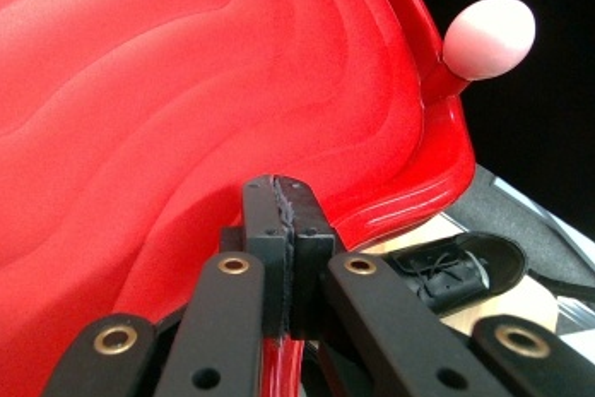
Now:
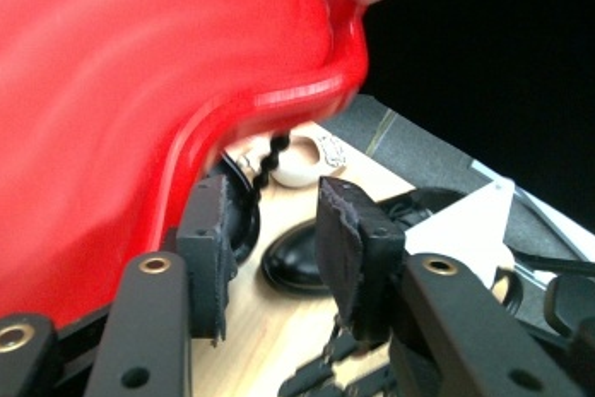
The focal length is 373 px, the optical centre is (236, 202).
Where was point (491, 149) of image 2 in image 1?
[518, 169]
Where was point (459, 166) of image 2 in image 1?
[481, 184]
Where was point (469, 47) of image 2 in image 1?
hidden
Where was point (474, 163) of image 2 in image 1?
[497, 181]
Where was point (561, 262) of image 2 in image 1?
[585, 289]
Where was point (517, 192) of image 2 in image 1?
[541, 213]
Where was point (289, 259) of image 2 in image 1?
hidden
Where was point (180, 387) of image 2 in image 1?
on the gripper
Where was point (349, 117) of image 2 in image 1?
hidden
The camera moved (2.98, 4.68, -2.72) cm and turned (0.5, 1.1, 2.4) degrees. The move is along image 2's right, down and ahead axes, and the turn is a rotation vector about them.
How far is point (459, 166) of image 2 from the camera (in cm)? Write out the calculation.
Match in image 1: (481, 184)
Lens distortion: small
Corrected for the turn = (481, 184) rotated by (-0.5, -1.1, -2.4) degrees = (470, 177)
Shift in x = 470 - 459 = 11 px
Pixels from centre = 470 - 236 = 234 px
Depth = (focal length × move right - pixels from centre × move ahead) / shift = (373 × 2.98 - 234 × (-2.72)) / 11 = (1111.54 - (-636.48)) / 11 = 1748.02 / 11 = 158.9 cm
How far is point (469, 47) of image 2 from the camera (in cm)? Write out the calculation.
Match in image 1: hidden, so can't triangulate
Estimated depth ≈ 109.9 cm
